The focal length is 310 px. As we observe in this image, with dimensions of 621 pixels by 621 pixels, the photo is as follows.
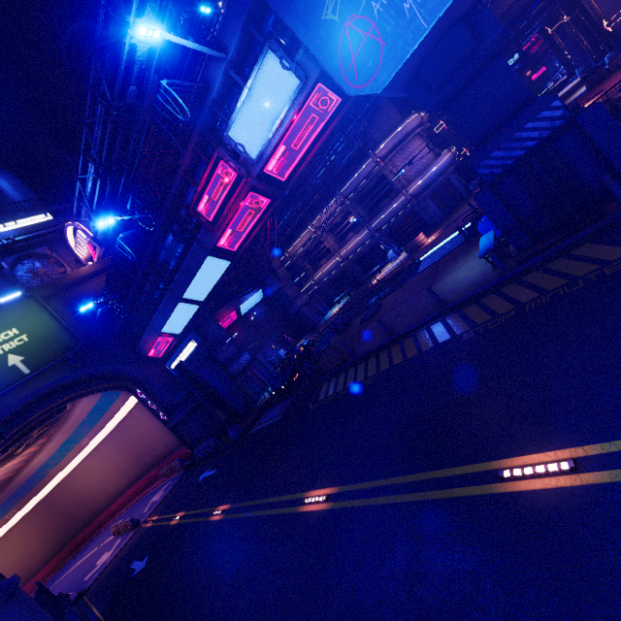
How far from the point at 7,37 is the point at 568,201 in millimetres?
63980

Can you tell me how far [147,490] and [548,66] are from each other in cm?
9804

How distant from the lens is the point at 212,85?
11.6m

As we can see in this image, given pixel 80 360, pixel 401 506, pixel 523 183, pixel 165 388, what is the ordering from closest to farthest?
pixel 401 506 → pixel 523 183 → pixel 80 360 → pixel 165 388

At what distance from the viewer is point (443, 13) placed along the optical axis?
793cm

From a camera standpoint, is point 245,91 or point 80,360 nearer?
point 245,91

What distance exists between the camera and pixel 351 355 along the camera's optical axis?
55.2 feet

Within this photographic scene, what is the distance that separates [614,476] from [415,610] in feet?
11.8

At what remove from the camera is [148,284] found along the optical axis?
2066cm

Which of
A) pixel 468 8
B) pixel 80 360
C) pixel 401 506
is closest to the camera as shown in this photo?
pixel 401 506

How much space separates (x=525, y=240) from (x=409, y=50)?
7557mm

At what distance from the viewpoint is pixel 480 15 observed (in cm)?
965

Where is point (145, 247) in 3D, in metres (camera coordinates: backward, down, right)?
(-18.12, -3.65, -9.66)

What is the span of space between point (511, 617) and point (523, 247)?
446 inches

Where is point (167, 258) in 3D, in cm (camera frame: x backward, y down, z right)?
(-1834, -307, -846)

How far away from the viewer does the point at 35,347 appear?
2172 centimetres

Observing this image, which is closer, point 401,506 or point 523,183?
point 401,506

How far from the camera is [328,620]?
5906 mm

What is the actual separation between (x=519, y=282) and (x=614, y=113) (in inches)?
566

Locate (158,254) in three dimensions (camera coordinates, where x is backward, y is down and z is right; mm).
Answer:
(-19688, -3538, -9628)

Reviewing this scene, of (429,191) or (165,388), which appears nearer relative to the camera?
(165,388)

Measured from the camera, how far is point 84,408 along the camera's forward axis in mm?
30625

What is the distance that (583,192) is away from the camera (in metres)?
9.36
